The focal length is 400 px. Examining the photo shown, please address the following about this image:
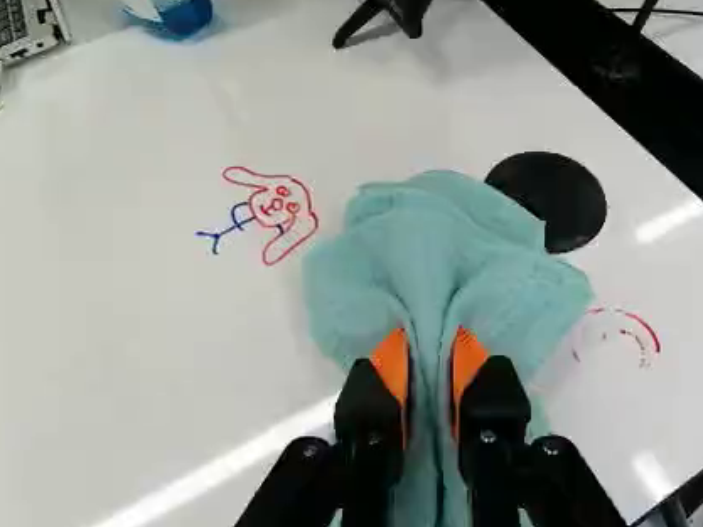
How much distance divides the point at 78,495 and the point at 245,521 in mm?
194

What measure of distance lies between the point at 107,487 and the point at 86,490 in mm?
11

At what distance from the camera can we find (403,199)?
0.224m

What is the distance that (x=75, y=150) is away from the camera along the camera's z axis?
380mm

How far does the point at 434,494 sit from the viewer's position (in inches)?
5.85

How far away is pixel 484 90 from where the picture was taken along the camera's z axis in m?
0.335

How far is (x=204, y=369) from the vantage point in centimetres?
26.5

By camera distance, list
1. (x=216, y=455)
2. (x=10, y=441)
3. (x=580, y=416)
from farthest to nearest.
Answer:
(x=10, y=441), (x=216, y=455), (x=580, y=416)

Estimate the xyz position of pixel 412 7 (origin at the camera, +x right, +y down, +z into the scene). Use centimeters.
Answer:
(4.6, -19.2, 30.4)

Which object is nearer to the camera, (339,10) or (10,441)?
(10,441)

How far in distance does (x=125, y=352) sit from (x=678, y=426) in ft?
1.096

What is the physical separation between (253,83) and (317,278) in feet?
0.824

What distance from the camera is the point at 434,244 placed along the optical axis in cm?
19.7

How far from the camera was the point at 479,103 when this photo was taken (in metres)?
0.329

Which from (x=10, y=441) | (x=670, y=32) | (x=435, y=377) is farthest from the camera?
(x=670, y=32)

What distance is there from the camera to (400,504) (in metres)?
0.149

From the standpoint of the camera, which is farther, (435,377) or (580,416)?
(580,416)

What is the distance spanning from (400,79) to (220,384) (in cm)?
28.2

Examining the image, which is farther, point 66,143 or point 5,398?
point 66,143

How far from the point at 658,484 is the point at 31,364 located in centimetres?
37.9

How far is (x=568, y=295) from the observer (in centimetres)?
19.2

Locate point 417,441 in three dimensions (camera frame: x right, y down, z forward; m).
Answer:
(0.025, 0.070, 0.152)

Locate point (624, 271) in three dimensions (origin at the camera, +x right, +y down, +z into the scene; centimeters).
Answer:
(17.9, 0.5, 23.8)
